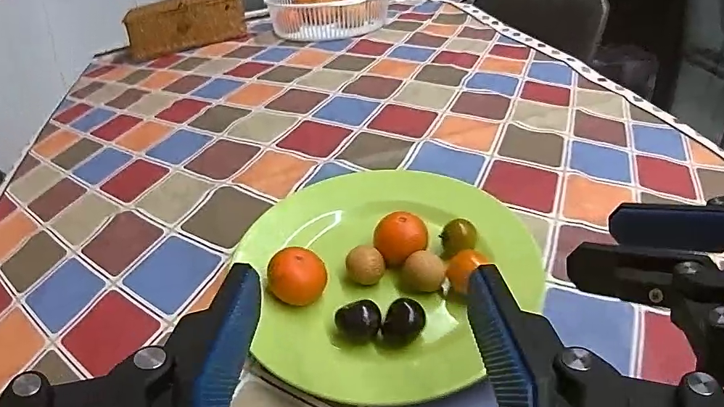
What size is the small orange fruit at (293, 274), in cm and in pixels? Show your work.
Actual size ≈ 3.9 cm
Edge pixels: (269, 262), (323, 289)
Size in the image = √((323 - 269)² + (289 - 262)²) = 60 px
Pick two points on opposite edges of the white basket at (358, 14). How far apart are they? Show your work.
Actual size ≈ 23.1 cm
Edge pixels: (270, 17), (388, 2)
Size in the image = √((388 - 270)² + (17 - 2)²) = 119 px
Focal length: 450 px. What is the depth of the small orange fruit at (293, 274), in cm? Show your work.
Distance = focal length × actual size / size in the image = 450 × 3.9 / 60 = 29.2 cm
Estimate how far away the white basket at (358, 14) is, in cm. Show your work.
Distance = focal length × actual size / size in the image = 450 × 23.1 / 119 = 87.4 cm
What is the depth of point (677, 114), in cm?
131.3
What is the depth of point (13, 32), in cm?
120.1
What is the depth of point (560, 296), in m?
0.283
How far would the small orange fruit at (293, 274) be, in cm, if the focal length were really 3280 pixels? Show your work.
Distance = focal length × actual size / size in the image = 3280 × 3.9 / 60 = 213.2 cm
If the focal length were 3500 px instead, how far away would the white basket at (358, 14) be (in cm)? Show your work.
Distance = focal length × actual size / size in the image = 3500 × 23.1 / 119 = 679.4 cm
